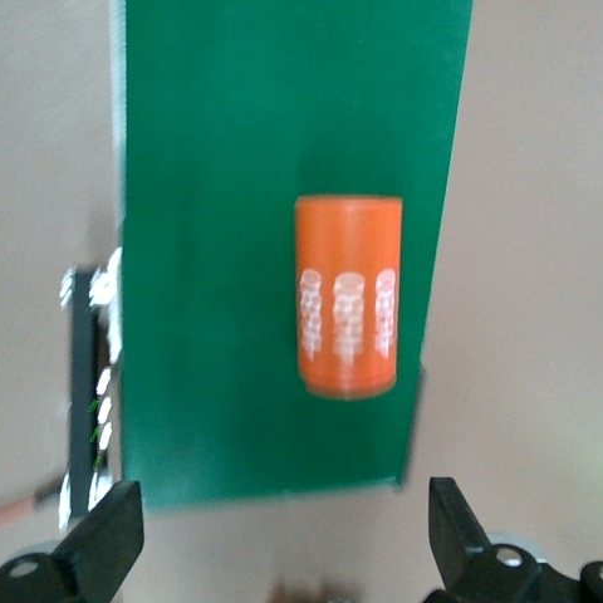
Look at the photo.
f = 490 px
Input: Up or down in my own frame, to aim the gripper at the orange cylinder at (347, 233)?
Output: up
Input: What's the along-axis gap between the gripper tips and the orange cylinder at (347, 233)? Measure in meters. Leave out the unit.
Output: 0.036
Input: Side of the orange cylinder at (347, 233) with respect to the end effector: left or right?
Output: right
